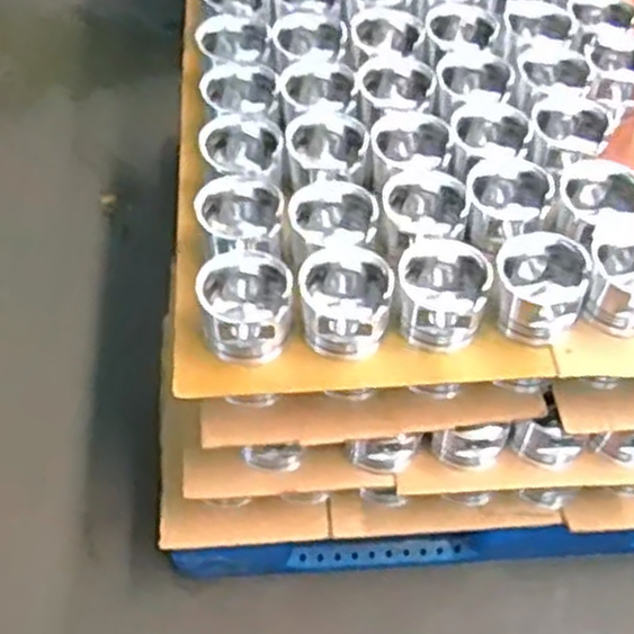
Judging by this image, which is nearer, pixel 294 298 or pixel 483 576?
pixel 294 298

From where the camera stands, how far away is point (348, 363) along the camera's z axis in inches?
44.57

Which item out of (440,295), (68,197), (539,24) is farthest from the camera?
(68,197)

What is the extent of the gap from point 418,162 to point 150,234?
32.75 inches

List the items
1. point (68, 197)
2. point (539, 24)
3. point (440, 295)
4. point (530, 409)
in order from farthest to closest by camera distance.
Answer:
1. point (68, 197)
2. point (539, 24)
3. point (530, 409)
4. point (440, 295)

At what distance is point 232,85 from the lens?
1.290 metres

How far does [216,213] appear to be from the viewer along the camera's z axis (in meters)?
1.167

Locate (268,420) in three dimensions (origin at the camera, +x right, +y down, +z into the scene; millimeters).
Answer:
(-64, 137, 1164)

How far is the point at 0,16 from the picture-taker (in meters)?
2.114

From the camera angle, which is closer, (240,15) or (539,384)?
(539,384)

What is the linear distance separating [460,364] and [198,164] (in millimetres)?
467

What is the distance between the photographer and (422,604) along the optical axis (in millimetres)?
1406

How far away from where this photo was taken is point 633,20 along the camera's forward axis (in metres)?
1.367

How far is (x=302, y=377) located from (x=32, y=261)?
908 mm

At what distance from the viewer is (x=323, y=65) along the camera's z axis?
1312 millimetres

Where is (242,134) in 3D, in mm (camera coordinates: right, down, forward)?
(-104, -257, 1228)

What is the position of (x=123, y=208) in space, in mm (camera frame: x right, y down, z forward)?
(-415, -232, 1886)

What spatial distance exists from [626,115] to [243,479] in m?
0.813

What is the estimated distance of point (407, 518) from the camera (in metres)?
1.339

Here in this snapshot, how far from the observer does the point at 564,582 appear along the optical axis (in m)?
1.426

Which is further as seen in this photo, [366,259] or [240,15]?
[240,15]

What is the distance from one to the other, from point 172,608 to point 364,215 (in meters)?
0.684

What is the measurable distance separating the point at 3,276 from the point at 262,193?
0.871m
